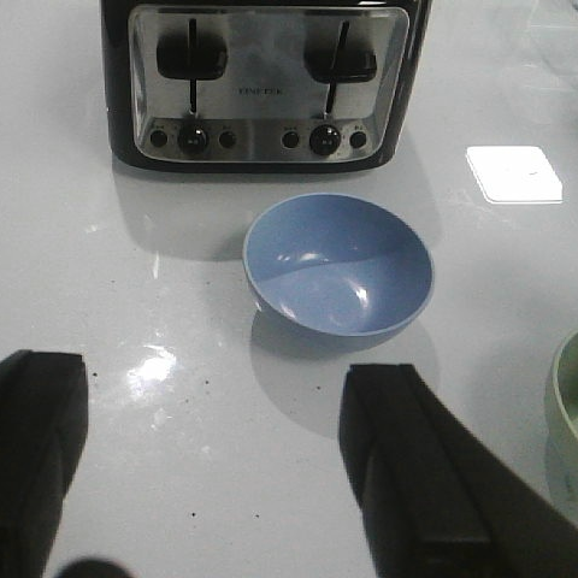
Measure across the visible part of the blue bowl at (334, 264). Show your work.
True span ≈ 13.2 cm
Edge pixels: (247, 235), (429, 296)
Span in the image = √((429 − 247)² + (296 − 235)²) = 192 px
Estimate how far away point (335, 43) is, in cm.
45.5
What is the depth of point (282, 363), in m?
0.42
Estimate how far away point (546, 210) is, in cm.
53.7
